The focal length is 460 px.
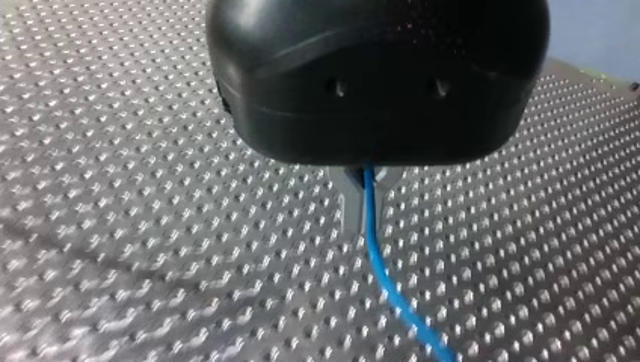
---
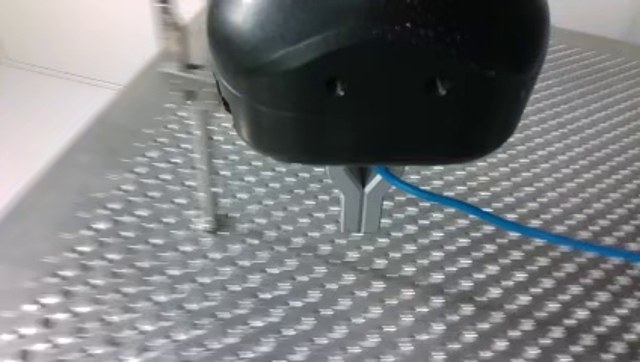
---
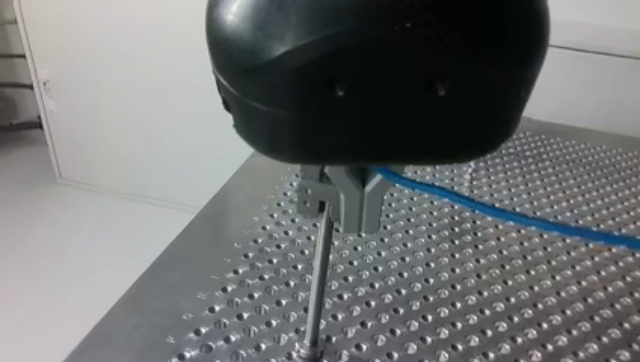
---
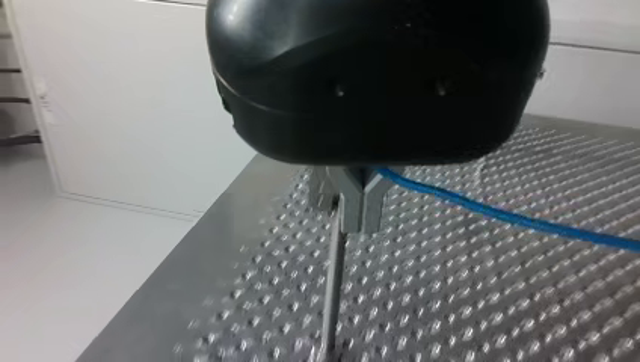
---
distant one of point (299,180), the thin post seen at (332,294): point (299,180)
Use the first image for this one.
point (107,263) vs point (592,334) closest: point (107,263)
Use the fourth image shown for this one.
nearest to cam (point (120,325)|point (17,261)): point (120,325)
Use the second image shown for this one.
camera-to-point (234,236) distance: 32.3cm
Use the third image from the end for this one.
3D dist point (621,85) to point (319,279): 50.5cm
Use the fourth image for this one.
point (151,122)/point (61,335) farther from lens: point (151,122)
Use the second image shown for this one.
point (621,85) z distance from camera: 58.0cm
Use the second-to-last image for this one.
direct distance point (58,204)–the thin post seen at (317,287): 161.2cm
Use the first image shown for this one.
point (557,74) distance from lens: 63.7cm
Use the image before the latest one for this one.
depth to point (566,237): 42.6cm
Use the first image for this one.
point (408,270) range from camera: 31.8cm
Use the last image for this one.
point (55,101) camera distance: 147.3cm
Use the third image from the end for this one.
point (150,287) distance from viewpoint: 28.5cm
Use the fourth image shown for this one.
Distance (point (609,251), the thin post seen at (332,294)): 27.3cm
